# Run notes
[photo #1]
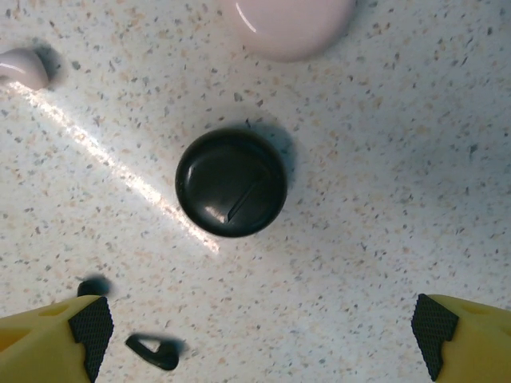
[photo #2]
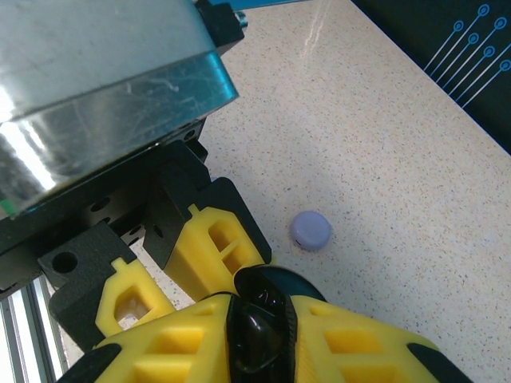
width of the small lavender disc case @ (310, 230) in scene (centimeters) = 5.0
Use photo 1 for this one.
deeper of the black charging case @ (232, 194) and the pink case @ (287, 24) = black charging case
